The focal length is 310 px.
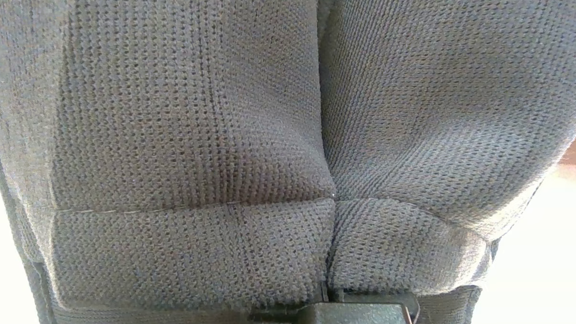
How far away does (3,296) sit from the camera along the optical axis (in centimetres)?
70.6

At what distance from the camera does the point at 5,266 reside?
75.7 cm

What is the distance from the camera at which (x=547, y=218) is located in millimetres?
934

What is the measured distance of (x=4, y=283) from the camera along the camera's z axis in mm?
726
